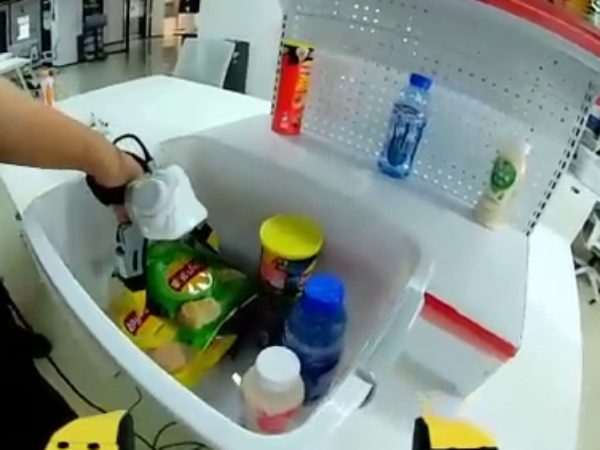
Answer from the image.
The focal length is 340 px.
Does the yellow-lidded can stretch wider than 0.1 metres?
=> No.
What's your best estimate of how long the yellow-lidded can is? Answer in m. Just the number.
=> 0.092
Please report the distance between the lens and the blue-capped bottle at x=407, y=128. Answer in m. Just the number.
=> 0.549
